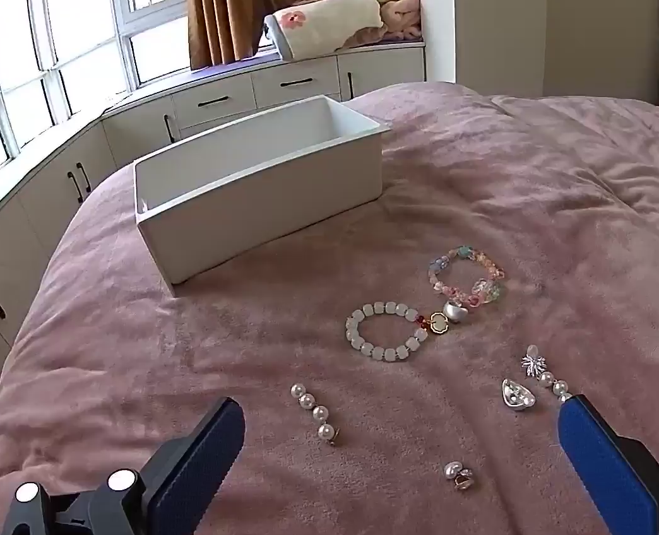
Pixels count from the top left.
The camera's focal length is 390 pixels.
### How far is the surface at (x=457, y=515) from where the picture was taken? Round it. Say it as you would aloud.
Eight inches.

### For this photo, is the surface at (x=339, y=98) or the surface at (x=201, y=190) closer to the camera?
The surface at (x=201, y=190).

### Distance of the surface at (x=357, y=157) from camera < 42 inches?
Yep.

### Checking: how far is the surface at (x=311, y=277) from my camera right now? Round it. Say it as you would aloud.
Fifteen inches.

